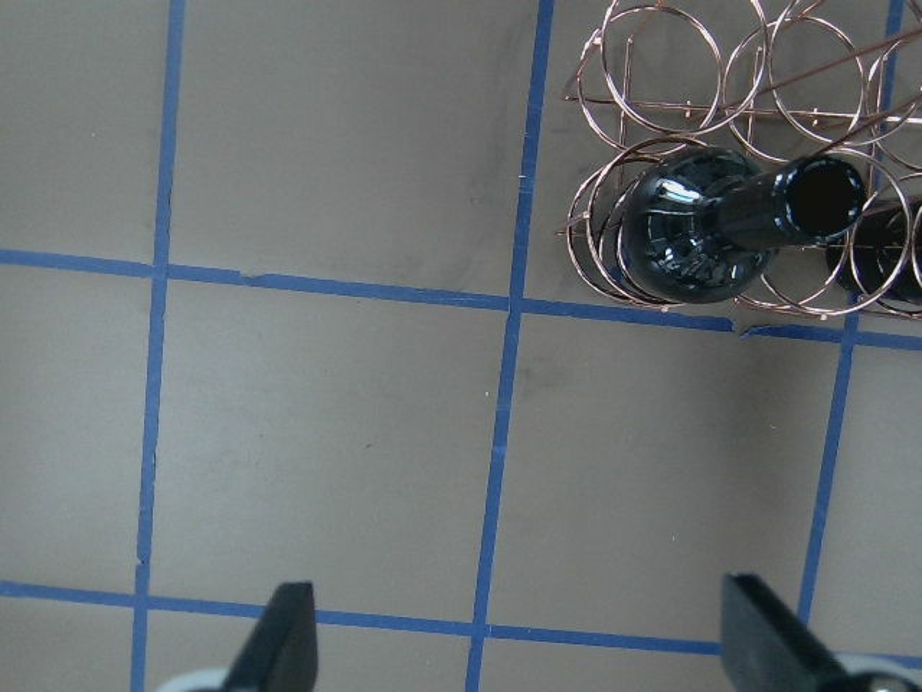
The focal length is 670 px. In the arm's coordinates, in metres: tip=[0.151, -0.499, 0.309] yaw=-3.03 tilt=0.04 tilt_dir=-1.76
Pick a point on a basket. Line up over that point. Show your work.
Basket: pixel (649, 56)
Going straight down, the gripper lands at: (477, 406)
Offset right in the image ≈ 0.117 m
Offset up in the image ≈ 0.236 m
Image right, in the arm's axes = (cos(yaw), sin(yaw)) = (cos(-3.03), sin(-3.03)) = (-0.994, -0.111)
Image up, in the arm's axes = (-sin(yaw), cos(yaw)) = (0.111, -0.994)
Move = offset right · image right + offset up · image up = 0.117 · (-0.994, -0.111) + 0.236 · (0.111, -0.994) = (-0.090, -0.248) m
Goal = tip + move = (0.151, -0.499) + (-0.090, -0.248) = (0.061, -0.747) m
Distance to move = √((-0.090)² + (-0.248)²) = 0.264 m
Lined up before moving (within 0.02 m)? 0.264 ≥ 0.02, so no
